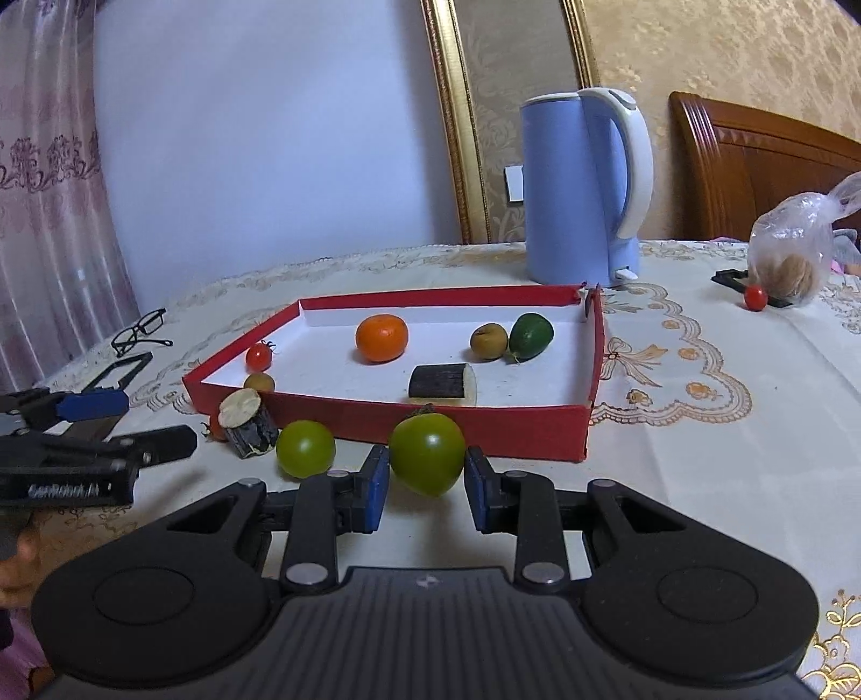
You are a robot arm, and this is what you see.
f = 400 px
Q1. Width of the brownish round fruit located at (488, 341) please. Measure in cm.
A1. It measures about 3.0 cm.

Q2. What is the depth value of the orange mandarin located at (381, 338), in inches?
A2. Depth: 12.8 in.

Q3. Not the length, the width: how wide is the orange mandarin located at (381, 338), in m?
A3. I'd put it at 0.045 m.

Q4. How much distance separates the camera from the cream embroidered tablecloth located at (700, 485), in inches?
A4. Somewhere near 6.2 in.

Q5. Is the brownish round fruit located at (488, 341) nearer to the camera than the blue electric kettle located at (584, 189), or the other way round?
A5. That's the brownish round fruit.

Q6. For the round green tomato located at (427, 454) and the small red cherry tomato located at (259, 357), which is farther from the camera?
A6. The small red cherry tomato.

